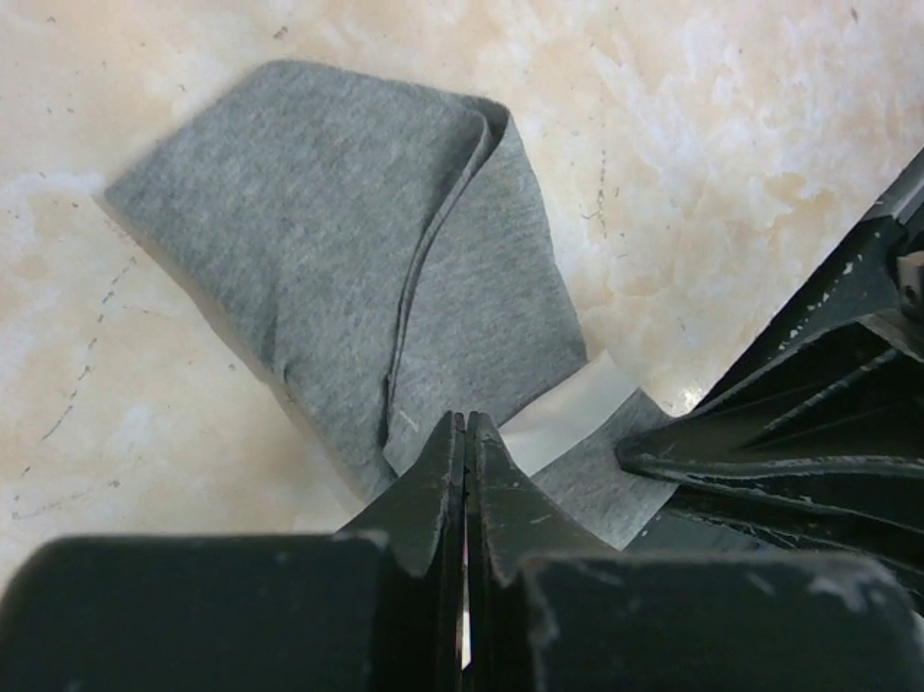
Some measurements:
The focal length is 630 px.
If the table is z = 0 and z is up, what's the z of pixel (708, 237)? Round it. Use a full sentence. Relative to the table, the height of pixel (708, 237) is 0.00 metres.
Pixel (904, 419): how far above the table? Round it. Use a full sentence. Pixel (904, 419) is 0.10 metres above the table.
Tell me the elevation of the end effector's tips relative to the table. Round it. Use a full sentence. The fingertips are 0.05 metres off the table.
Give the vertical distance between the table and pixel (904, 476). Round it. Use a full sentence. Pixel (904, 476) is 0.11 metres above the table.
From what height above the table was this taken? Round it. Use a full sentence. The camera is 0.18 metres above the table.
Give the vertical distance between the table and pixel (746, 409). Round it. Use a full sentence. Relative to the table, the height of pixel (746, 409) is 0.06 metres.
